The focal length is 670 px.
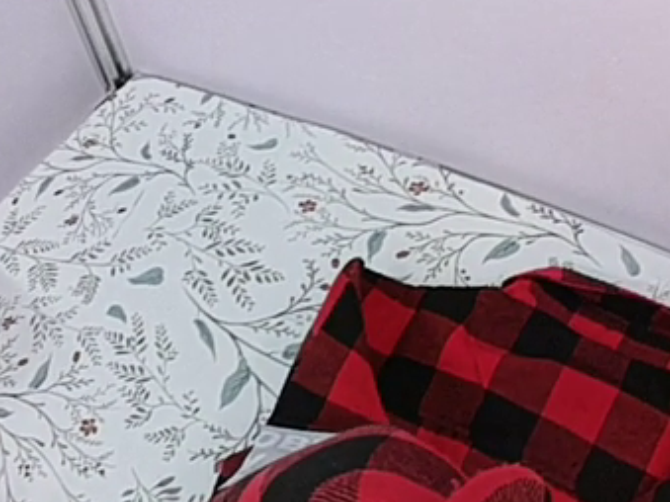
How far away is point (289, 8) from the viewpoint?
547 mm

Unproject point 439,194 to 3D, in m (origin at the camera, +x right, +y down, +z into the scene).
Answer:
(0.086, -0.047, 0.550)

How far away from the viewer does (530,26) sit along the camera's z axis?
43.2 cm

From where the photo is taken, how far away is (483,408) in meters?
0.414

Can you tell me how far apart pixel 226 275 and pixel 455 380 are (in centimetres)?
20.1

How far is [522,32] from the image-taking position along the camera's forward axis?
1.437 feet

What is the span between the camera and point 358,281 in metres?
0.470

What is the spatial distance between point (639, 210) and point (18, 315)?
1.690 ft

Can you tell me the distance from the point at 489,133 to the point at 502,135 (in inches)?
0.47

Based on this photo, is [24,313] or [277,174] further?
[277,174]

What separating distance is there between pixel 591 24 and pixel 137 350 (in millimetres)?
397

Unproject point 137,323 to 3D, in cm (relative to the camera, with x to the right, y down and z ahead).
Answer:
(-15.4, 5.5, 50.8)

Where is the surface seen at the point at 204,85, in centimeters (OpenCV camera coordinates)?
(-13.8, -17.4, 69.0)

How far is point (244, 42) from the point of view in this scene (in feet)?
1.998

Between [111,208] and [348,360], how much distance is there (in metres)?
0.288

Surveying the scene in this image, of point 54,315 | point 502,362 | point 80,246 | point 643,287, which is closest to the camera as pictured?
point 502,362

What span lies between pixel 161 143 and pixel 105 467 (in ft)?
1.074

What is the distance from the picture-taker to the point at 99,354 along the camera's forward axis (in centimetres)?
49.4

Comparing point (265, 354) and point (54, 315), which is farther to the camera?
point (54, 315)

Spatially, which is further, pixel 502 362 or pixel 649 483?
pixel 502 362

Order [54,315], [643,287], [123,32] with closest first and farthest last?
[643,287], [54,315], [123,32]

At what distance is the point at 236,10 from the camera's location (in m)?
0.584

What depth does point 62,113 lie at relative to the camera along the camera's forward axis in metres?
0.730
